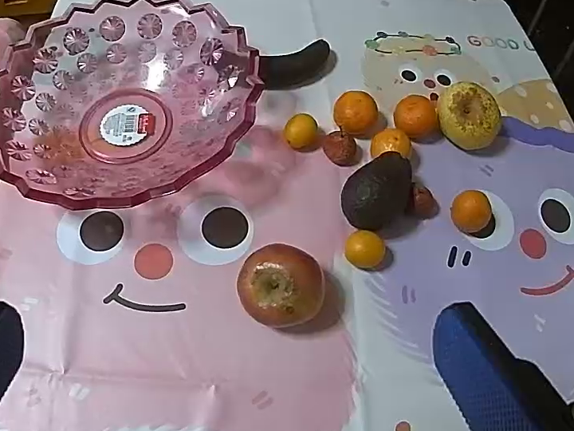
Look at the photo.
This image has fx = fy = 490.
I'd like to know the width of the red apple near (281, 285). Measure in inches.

That'd be about 2.7 in.

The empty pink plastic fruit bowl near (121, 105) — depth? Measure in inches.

It's 20.7 in away.

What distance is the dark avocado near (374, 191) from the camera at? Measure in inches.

Maybe 15.7 in.

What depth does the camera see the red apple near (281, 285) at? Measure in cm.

Approximately 35.5 cm.

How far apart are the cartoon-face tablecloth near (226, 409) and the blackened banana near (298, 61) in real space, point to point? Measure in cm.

About 36.0 cm.

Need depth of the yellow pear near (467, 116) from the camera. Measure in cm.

The camera is 45.4 cm from the yellow pear near (467, 116).

